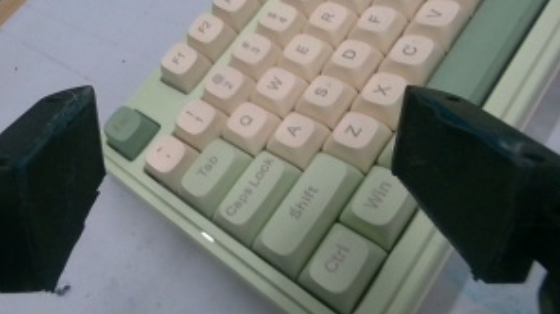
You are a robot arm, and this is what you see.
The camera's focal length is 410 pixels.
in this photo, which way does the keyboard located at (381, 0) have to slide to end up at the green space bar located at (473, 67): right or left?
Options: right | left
right
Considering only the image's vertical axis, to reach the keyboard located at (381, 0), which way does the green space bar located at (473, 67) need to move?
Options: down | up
up
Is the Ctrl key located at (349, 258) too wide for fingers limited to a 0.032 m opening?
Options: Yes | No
No
